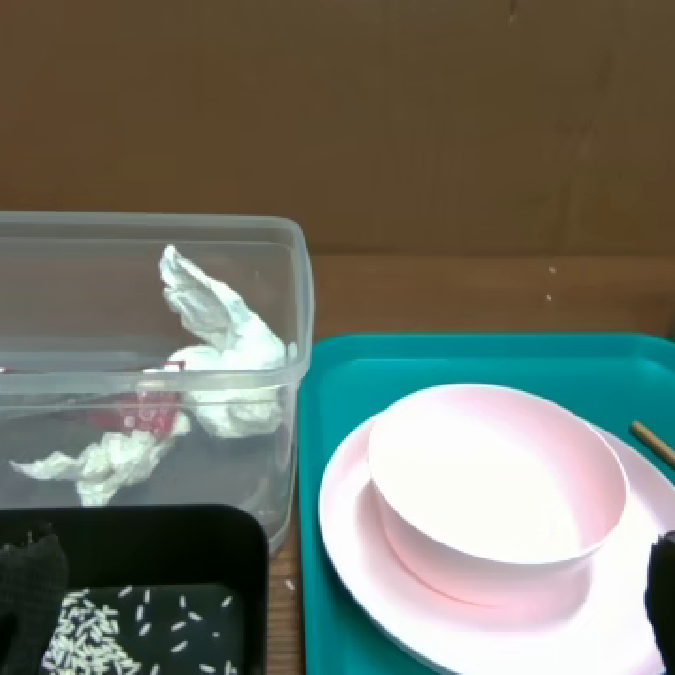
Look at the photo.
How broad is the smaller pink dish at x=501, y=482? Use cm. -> 11
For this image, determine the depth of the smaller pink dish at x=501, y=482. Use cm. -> 32
